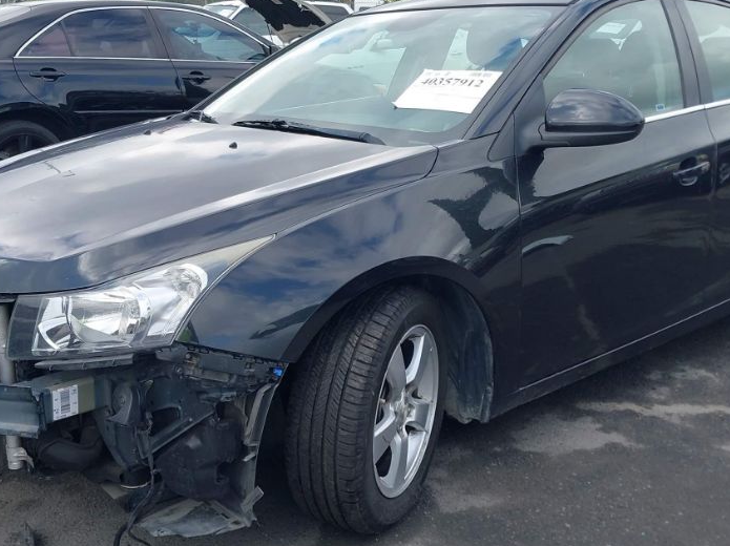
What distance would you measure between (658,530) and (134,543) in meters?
1.63

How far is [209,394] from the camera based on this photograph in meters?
2.44

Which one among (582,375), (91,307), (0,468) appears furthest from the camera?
(582,375)

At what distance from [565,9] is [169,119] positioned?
172 centimetres

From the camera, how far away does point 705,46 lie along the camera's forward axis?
3993 mm

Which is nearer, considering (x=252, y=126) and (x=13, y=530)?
(x=13, y=530)

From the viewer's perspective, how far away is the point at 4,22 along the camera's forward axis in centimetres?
689

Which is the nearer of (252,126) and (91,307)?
(91,307)

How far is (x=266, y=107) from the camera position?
150 inches

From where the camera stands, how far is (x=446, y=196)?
9.60ft

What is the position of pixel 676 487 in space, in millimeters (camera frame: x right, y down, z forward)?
(1069, 735, 3228)

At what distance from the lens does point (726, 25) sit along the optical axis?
4.20 metres

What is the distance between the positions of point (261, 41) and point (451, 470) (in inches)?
219

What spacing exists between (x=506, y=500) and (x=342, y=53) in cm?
200

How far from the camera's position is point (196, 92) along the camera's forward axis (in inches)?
296

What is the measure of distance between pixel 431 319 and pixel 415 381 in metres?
0.22

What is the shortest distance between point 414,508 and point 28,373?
4.26 ft

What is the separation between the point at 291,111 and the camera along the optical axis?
3.70m

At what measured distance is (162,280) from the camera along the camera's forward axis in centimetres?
245

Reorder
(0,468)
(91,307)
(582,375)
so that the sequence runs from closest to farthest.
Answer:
(91,307)
(0,468)
(582,375)

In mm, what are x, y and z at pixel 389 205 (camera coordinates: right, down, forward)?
(72, -201, 2786)

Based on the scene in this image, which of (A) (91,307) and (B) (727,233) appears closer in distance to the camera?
(A) (91,307)

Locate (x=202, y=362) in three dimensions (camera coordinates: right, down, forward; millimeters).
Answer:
(-415, 229, 2413)
